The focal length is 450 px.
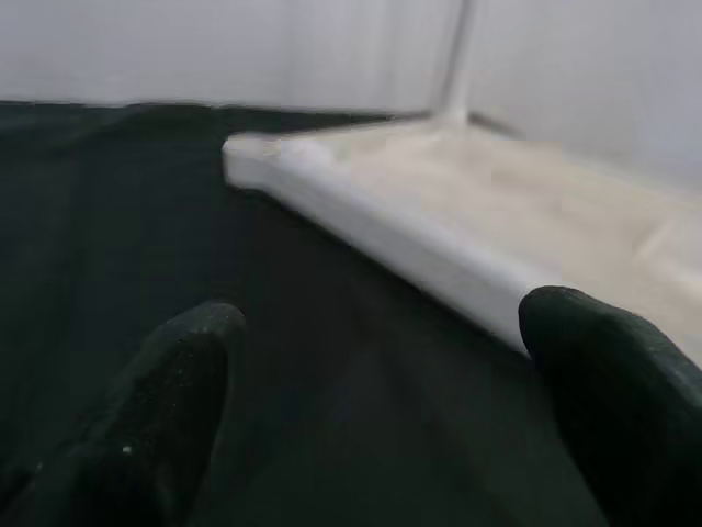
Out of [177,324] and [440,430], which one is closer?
[177,324]

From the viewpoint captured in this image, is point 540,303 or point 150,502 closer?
point 150,502

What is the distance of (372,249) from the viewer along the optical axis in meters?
0.302

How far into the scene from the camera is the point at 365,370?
22.1 cm

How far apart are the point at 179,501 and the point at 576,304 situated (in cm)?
7.7

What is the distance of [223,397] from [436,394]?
147mm

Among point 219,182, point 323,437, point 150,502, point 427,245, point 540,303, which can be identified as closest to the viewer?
point 150,502

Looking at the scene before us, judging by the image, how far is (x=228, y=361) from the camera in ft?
0.290

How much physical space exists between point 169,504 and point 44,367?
0.174 m

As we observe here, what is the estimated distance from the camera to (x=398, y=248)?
286mm

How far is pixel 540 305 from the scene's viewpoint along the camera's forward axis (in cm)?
9.4

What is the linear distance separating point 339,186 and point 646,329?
10.20 inches

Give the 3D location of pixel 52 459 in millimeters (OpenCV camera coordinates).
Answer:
(-37, 24, 55)

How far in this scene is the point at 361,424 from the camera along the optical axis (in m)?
0.192

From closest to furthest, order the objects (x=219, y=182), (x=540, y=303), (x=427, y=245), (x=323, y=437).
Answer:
1. (x=540, y=303)
2. (x=323, y=437)
3. (x=427, y=245)
4. (x=219, y=182)

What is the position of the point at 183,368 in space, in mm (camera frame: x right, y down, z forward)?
(-27, 16, 72)

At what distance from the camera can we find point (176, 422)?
2.62 inches

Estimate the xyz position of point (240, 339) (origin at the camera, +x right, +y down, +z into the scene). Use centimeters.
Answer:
(-2.5, 1.6, 9.9)

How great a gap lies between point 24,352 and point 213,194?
187 mm

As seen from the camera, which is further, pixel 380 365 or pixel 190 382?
pixel 380 365

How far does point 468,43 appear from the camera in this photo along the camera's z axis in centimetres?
47.0

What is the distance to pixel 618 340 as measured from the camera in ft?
0.234

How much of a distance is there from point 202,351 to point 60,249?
0.253 m
